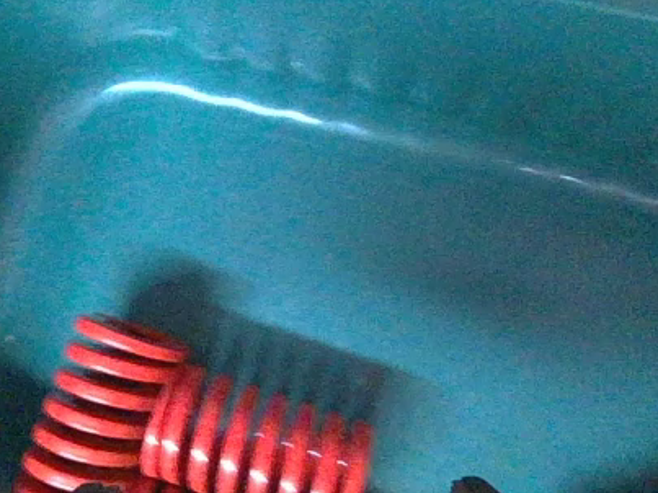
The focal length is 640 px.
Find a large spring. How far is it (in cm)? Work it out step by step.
Location: (297, 472)
Opposite edges: (152, 416), (365, 487)
Size in the image = √((365 − 152)² + (487 − 416)²) = 225 px
Physical size ≈ 5.2 cm
Depth = focal length × physical size / size in the image = 640 × 5.2 / 225 = 14.8 cm
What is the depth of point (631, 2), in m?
0.11
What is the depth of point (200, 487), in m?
0.15
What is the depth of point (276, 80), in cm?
16.9
